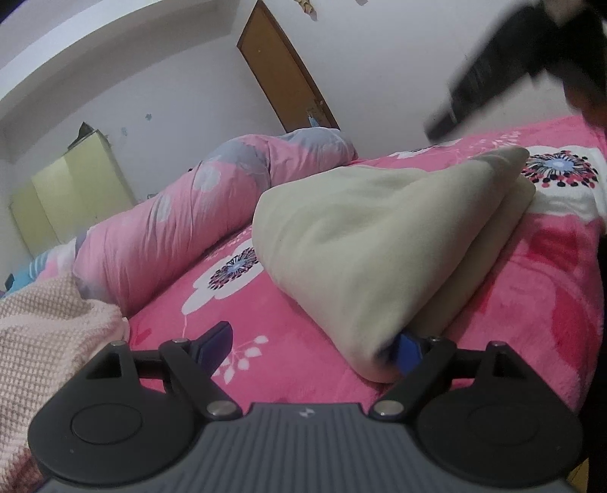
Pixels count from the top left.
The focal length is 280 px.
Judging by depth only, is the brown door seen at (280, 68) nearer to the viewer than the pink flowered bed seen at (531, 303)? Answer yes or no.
No.
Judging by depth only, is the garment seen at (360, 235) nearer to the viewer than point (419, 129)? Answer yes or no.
Yes.
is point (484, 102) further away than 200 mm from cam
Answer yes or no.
No.
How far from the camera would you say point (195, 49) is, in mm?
2108 mm.
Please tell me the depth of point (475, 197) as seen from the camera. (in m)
0.144 m.
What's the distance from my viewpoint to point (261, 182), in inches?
33.3 in.
